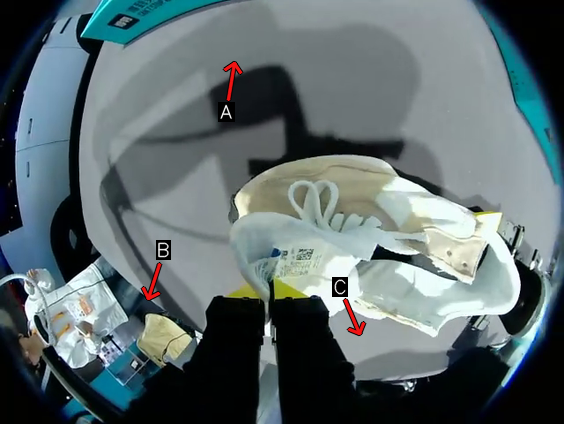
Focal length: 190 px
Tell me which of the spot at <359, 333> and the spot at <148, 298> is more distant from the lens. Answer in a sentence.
From the camera's viewpoint, the farther of the spot at <359, 333> and the spot at <148, 298> is the spot at <148, 298>.
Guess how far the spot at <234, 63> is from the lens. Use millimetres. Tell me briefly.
The spot at <234, 63> is at a depth of 160 mm.
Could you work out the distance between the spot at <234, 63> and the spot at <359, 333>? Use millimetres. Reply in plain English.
Straight-line distance, the spot at <234, 63> to the spot at <359, 333>: 398 mm.
